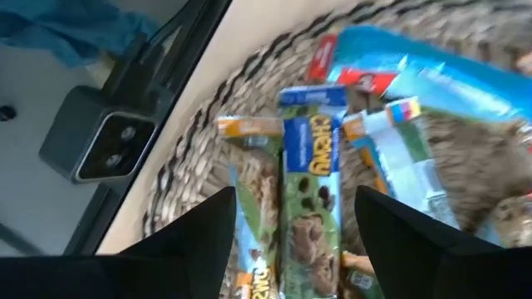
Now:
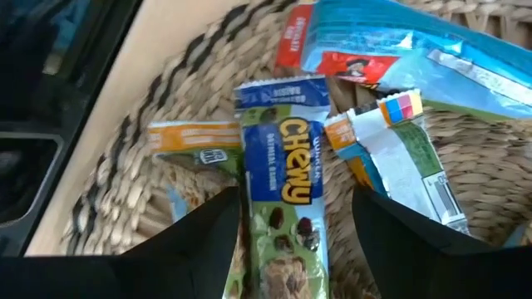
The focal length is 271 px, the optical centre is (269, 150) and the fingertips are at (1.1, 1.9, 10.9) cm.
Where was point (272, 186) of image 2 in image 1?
[302, 161]
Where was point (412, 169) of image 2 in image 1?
[406, 156]
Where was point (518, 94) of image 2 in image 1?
[487, 102]
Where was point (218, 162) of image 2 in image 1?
[263, 144]
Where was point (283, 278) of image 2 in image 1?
[306, 229]
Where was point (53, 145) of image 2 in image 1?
[151, 126]
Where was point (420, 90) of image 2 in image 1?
[418, 98]
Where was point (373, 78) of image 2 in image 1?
[381, 87]
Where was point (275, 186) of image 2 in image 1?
[304, 161]
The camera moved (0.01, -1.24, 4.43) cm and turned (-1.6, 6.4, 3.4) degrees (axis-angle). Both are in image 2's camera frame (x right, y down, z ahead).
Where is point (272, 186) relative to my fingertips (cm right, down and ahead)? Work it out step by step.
Match in image 1: (302, 161)
Lens distortion: small
Without the rotation = (302, 161) rotated by (1.6, -6.4, -3.4) degrees = (272, 152)
Parallax in y = 152 - 186 = -34 px
Pixels from centre = 152 - 150 = 2 px
Depth = (focal length · move down - pixels from centre · move ahead) / parallax = (271 · (-1.24) - 2 · 4.43) / (-34) = (-336.04 - 8.86) / (-34) = -344.9 / (-34) = 10.1 cm
Right of the camera = (x - centre x) · depth / focal length = (272 - 269) · 10.1 / 271 = 0.1 cm
Down from the camera = (y - centre y) · depth / focal length = (186 - 150) · 10.1 / 271 = 1.3 cm
Offset = (right, down, depth) - fingertips = (0.1, 1.3, 10.1) - (1.1, 1.9, 10.9) = (-1.0, -0.6, -0.8) cm
Between the fingers? yes
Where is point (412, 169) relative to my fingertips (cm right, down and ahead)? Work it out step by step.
Match in image 1: (406, 156)
Lens distortion: small
Without the rotation = (406, 156) rotated by (1.6, -6.4, -3.4) degrees = (370, 141)
Parallax in x = 370 - 412 = -42 px
Pixels from centre = 370 - 269 = 101 px
Depth = (focal length · move right - pixels from centre · move ahead) / parallax = (271 · 0.01 - 101 · 4.43) / (-42) = (2.71 - 447.43) / (-42) = -444.72 / (-42) = 10.6 cm
Right of the camera = (x - centre x) · depth / focal length = (412 - 269) · 10.6 / 271 = 5.6 cm
Down from the camera = (y - centre y) · depth / focal length = (169 - 150) · 10.6 / 271 = 0.7 cm
Offset = (right, down, depth) - fingertips = (5.6, 0.7, 10.6) - (1.1, 1.9, 10.9) = (4.5, -1.2, -0.3) cm
Between the fingers? maybe
